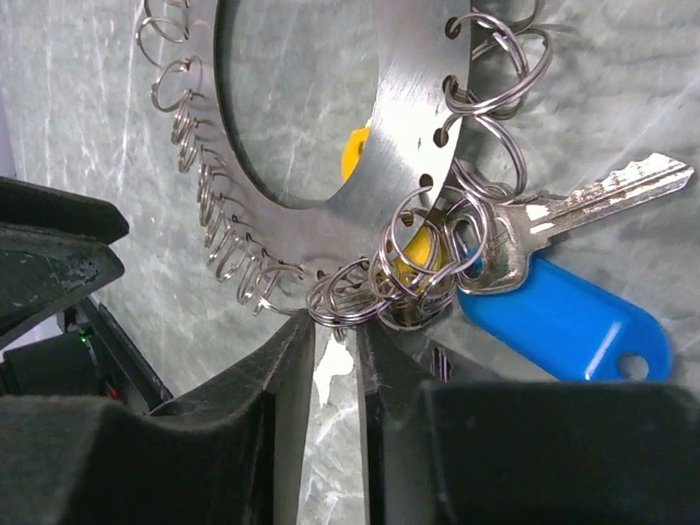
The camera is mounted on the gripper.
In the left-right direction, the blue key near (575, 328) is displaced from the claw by 5.2 centimetres right.
